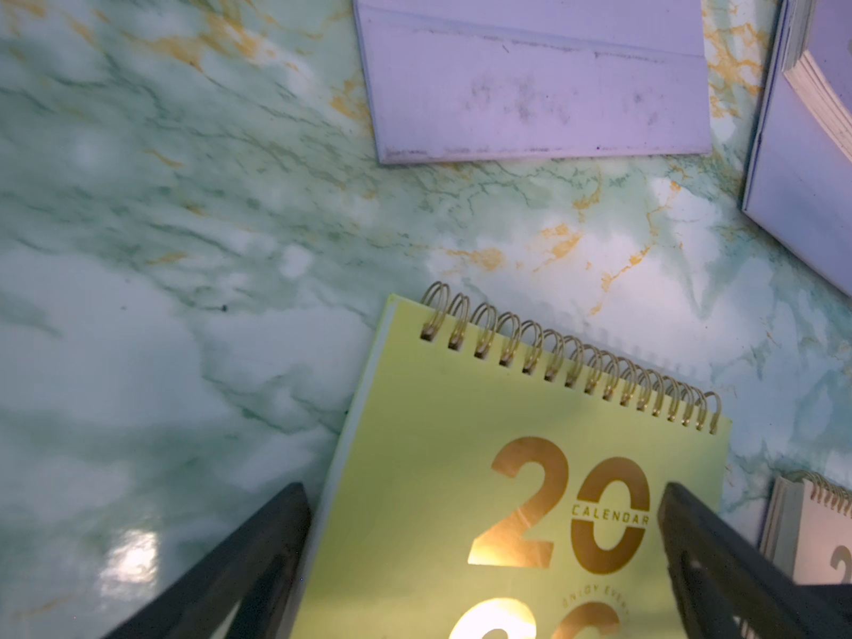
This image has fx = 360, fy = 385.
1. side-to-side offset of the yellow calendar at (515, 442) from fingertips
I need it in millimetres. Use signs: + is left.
-13
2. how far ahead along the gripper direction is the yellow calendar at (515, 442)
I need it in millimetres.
24
